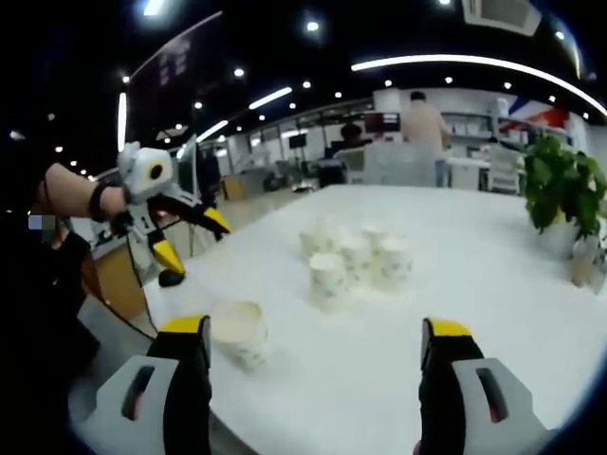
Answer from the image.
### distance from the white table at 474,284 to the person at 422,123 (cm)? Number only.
219.9

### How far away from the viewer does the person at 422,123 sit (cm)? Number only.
179.1

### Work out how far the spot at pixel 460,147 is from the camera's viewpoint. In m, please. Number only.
3.394

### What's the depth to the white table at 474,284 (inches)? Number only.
11.1

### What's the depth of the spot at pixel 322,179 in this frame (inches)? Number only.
179.3

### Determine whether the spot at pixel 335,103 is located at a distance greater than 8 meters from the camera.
No.

